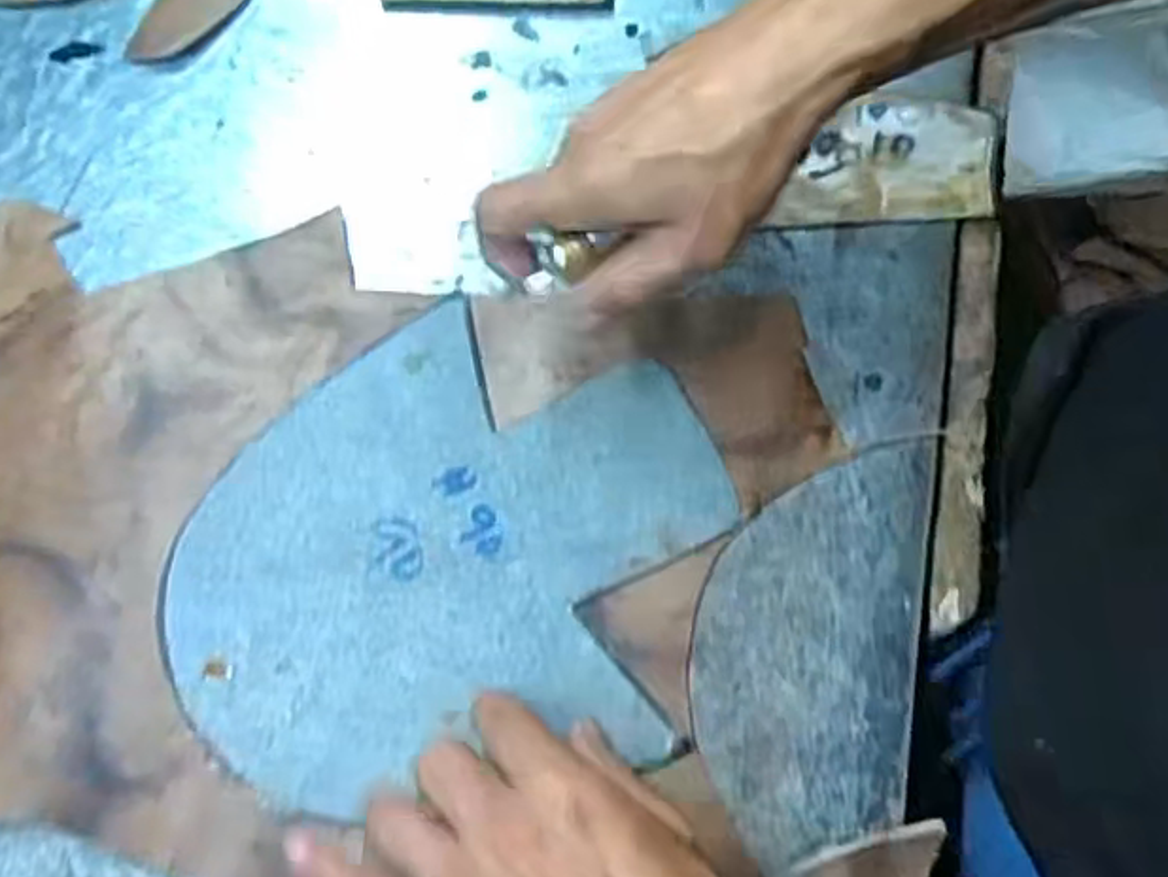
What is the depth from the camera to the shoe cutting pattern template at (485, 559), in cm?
43.4
